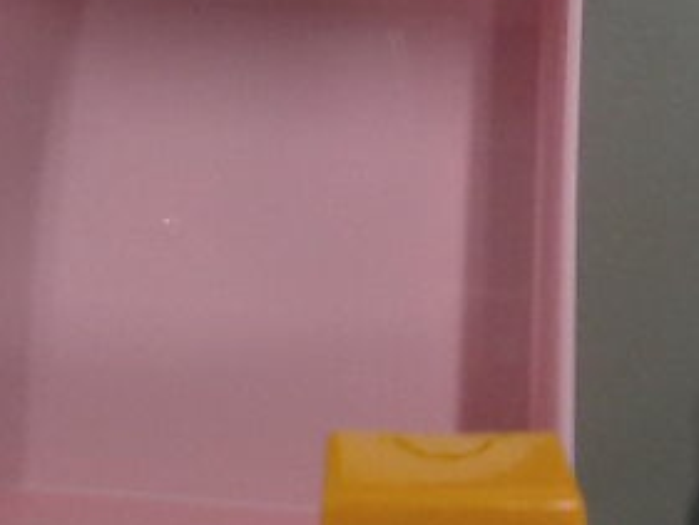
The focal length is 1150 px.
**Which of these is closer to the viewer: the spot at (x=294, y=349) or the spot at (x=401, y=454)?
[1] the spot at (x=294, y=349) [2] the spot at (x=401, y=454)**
[2]

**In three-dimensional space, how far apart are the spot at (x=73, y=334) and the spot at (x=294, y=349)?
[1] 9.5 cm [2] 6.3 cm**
[1]

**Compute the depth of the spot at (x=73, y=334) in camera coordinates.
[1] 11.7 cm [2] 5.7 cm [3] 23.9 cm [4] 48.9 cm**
[4]

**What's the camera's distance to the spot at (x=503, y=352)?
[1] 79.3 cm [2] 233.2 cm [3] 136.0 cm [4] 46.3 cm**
[4]

